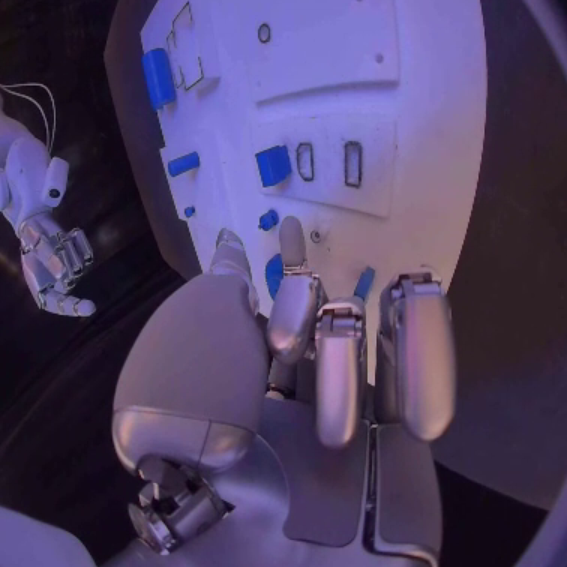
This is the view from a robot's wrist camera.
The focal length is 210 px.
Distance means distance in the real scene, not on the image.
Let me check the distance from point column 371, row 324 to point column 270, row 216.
Approximately 12.9 centimeters.
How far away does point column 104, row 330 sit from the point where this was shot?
About 78.3 centimeters.
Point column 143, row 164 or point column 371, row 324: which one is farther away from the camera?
Looks like point column 143, row 164.
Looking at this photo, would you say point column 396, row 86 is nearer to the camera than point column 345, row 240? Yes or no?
Yes.
